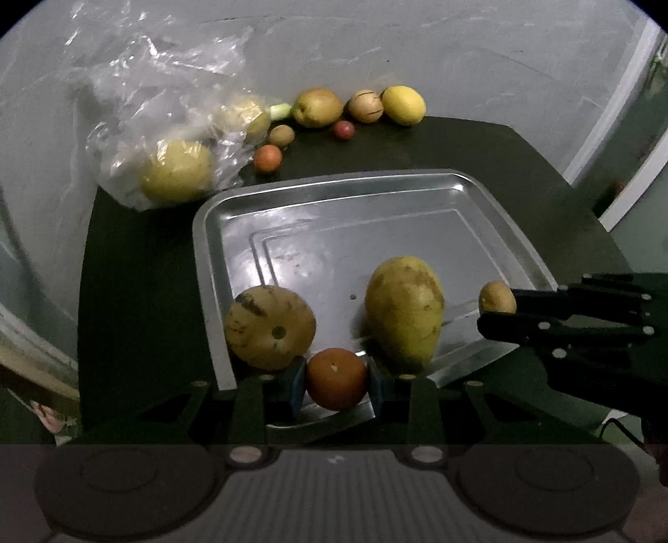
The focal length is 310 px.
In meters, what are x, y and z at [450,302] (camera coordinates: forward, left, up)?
(0.249, -0.092, -0.015)

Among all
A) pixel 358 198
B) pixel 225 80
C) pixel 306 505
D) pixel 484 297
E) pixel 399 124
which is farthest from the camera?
pixel 399 124

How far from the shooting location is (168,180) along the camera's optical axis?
0.220 m

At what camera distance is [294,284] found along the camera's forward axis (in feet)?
0.766

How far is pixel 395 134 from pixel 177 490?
428 millimetres

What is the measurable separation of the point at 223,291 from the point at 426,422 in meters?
0.180

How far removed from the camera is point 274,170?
300 millimetres

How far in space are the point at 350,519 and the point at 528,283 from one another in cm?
30.9

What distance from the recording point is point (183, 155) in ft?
0.721

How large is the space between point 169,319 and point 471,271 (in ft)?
0.845

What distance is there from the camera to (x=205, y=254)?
21.8 cm

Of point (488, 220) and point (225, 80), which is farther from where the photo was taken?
point (488, 220)

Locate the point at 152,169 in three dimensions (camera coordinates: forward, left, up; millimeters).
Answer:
(213, 155, 95)

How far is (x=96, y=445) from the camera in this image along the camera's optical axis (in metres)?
0.049

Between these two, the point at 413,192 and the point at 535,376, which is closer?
the point at 535,376

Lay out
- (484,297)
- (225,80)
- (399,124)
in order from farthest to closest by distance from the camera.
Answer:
1. (399,124)
2. (225,80)
3. (484,297)

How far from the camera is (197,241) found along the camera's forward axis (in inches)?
8.80

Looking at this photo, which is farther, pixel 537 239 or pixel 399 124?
pixel 399 124

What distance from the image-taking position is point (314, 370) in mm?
140

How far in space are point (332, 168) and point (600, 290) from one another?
27.5cm

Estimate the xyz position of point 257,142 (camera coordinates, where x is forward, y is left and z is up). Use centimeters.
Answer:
(29.4, 8.5, 14.7)

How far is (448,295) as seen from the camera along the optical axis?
0.252 m

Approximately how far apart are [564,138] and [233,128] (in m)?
0.860
